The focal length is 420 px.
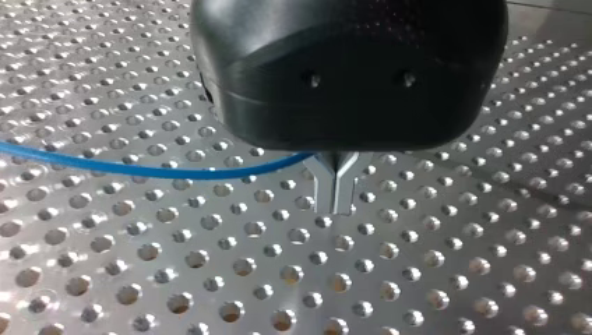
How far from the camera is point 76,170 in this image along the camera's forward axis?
20.5cm

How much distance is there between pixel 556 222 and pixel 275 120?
18.1cm

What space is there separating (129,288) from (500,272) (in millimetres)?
155

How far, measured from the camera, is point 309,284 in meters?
0.17

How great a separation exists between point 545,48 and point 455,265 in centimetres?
23.8

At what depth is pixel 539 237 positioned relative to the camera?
0.20 meters

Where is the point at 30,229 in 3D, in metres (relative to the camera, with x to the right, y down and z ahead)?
(-0.114, 0.022, 0.180)

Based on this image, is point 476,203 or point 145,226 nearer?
point 145,226

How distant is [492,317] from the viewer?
170 millimetres

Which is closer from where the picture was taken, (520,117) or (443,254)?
(443,254)

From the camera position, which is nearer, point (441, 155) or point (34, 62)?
point (441, 155)

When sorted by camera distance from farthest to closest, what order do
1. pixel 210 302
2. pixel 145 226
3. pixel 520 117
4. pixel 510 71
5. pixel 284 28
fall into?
pixel 510 71 → pixel 520 117 → pixel 145 226 → pixel 210 302 → pixel 284 28

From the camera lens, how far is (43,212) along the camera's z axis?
187mm

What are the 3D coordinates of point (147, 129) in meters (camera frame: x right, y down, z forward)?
(-0.082, -0.026, 0.229)

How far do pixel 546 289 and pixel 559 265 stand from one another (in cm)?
1.6

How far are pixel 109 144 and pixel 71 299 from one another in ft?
0.29

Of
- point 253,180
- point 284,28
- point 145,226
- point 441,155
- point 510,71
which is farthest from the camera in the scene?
point 510,71

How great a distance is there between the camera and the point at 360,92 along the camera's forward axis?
0.08 m

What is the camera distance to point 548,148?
247 millimetres

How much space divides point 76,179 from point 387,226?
14.8cm

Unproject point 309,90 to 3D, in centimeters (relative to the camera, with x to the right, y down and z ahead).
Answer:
(0.2, -1.6, 8.0)

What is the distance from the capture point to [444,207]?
209 millimetres

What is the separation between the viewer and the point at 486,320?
169 mm
